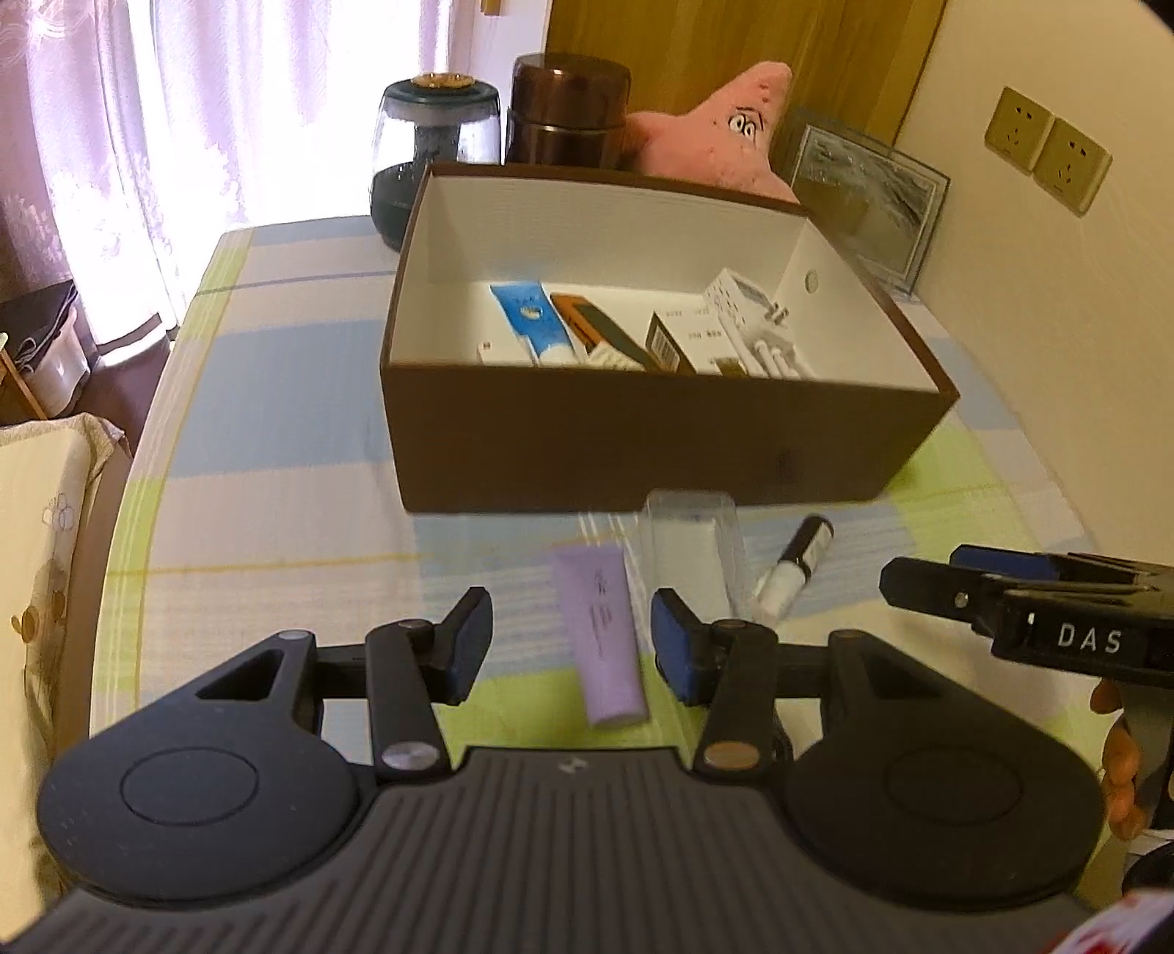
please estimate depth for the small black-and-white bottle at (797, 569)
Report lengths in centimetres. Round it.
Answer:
Around 31 cm.
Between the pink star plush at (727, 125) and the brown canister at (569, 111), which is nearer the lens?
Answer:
The brown canister.
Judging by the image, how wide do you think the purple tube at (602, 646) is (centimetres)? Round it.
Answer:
Close to 4 cm.
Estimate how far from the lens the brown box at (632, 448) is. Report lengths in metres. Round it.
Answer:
0.29 m from the camera.
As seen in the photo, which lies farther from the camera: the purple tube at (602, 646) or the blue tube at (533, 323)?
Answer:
The blue tube, by depth.
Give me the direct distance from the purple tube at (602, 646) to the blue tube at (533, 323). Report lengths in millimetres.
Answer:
It's about 261 mm.
